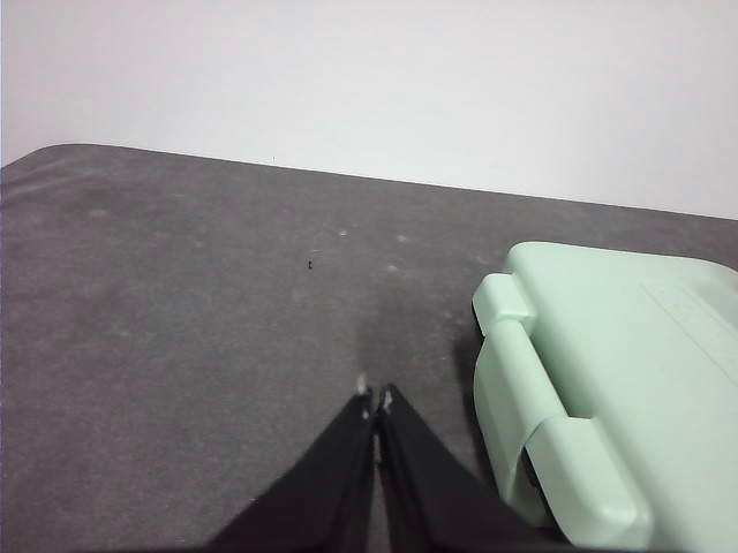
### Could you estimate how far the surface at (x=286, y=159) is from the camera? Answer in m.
0.704 m.

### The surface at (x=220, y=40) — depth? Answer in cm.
62.6 cm.

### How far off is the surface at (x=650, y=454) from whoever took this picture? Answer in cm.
19.3 cm.

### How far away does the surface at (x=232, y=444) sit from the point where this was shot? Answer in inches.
11.2 in.

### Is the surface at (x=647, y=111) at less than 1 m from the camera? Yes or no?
Yes.

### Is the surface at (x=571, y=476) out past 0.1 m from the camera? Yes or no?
Yes.

